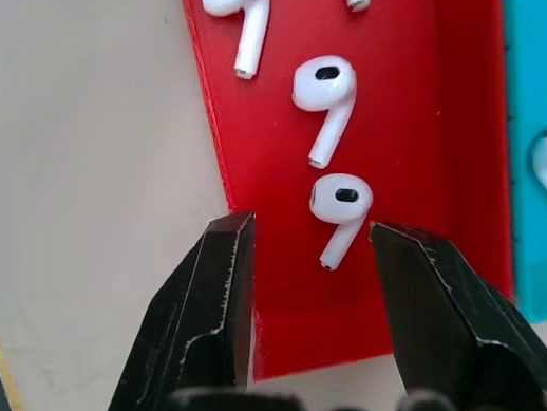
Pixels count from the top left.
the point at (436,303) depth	0.070 m
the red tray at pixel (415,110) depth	0.126 m
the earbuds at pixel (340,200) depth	0.120 m
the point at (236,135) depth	0.125 m
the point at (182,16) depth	0.117 m
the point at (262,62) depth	0.121 m
